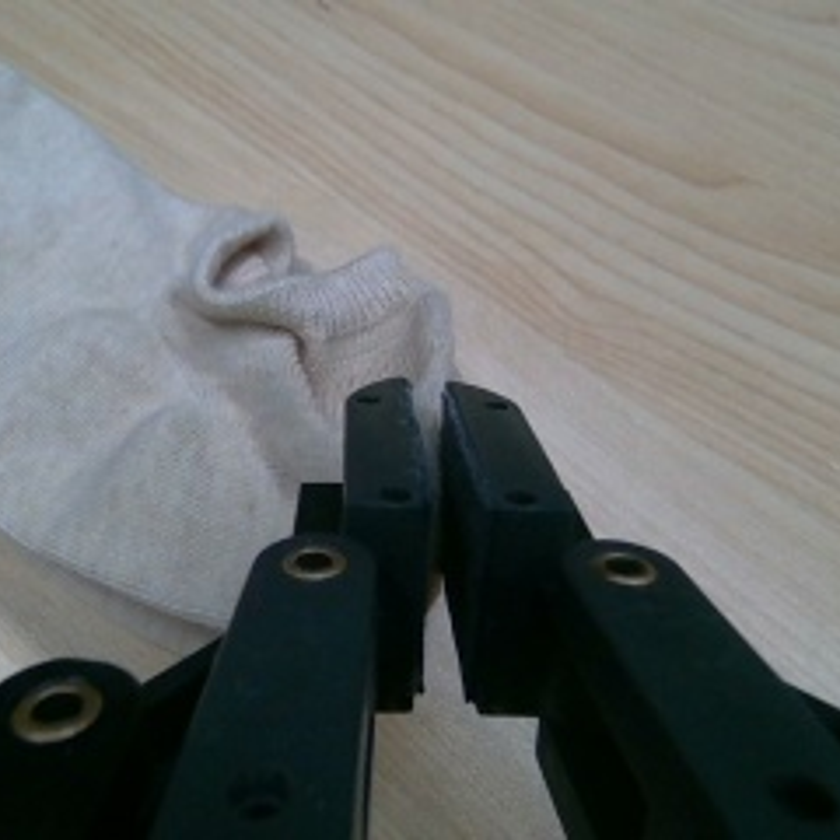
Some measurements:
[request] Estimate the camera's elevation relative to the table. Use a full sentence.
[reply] The camera is 13.0 cm above the table.
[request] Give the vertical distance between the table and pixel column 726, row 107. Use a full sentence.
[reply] Relative to the table, the height of pixel column 726, row 107 is 0.0 cm.
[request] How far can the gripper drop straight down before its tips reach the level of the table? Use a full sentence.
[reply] The fingertips are 3.2 cm off the table.
